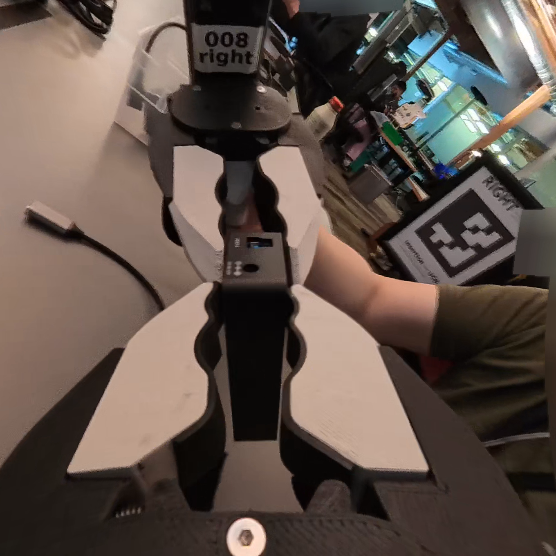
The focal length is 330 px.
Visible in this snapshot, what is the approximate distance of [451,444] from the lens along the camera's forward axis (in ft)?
0.22

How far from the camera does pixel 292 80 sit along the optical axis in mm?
1531

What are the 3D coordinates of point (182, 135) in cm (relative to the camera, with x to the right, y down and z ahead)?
(-5.4, -7.9, 19.1)

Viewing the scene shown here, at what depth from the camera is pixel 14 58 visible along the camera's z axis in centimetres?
36.2

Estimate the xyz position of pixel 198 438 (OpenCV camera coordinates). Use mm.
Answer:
(-17, 34, 65)

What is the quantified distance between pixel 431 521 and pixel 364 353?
43 mm

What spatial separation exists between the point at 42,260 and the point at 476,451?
286mm

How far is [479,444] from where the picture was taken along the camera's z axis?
0.07 m

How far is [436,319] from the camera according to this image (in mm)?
452

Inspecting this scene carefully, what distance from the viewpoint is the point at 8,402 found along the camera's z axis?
0.569 feet

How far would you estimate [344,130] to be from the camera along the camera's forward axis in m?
4.64

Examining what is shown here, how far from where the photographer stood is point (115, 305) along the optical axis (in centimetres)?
26.2

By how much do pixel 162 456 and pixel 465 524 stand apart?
0.06 m

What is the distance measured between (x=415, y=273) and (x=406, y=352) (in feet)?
0.95

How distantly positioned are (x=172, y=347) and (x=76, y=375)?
6.51 inches

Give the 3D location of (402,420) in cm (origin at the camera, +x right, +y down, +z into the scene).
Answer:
(2.7, 3.2, 7.2)

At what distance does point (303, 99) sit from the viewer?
7.058ft

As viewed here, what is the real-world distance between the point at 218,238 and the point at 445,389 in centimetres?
44.4
